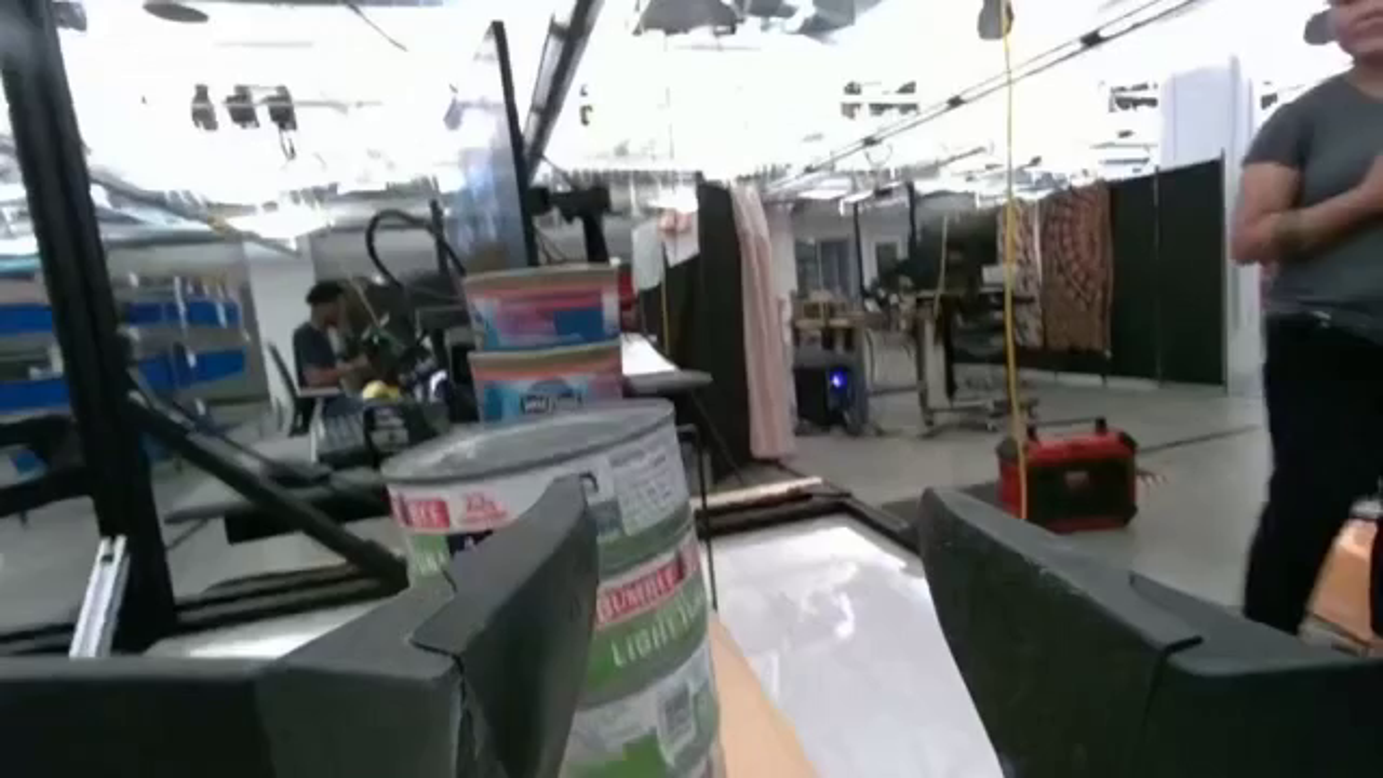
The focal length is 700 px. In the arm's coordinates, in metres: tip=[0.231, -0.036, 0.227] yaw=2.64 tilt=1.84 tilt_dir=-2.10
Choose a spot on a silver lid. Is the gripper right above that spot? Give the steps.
Silver lid: pixel (565, 441)
Spot straight below the gripper: below the picture
Error right in the picture ≈ -0.045 m
Error up in the picture ≈ 0.078 m
Picture right, in the arm's axes = (cos(yaw), sin(yaw)) = (cos(2.64), sin(2.64)) = (-0.877, 0.481)
Picture up, in the arm's axes = (-sin(yaw), cos(yaw)) = (-0.481, -0.877)
Move = error right × picture right + error up × picture up = -0.045 × (-0.877, 0.481) + 0.078 × (-0.481, -0.877) = (0.002, -0.090) m
Target = tip + move = (0.231, -0.036) + (0.002, -0.090) = (0.233, -0.126) m
Length of the move = √(0.002² + (-0.090)²) = 0.090 m
Lined up (within 0.02 m)? 0.090 ≥ 0.02, so no
